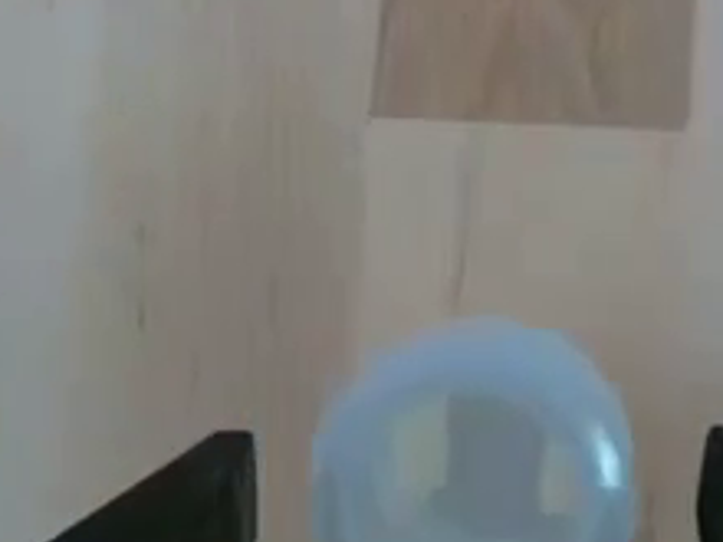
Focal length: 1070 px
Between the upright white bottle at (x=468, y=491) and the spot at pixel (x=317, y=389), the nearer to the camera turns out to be the upright white bottle at (x=468, y=491).
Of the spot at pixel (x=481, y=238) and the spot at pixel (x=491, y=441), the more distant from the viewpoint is the spot at pixel (x=481, y=238).
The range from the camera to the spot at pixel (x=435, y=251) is 0.160 metres.
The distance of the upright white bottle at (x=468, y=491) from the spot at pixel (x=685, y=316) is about 0.069 metres.
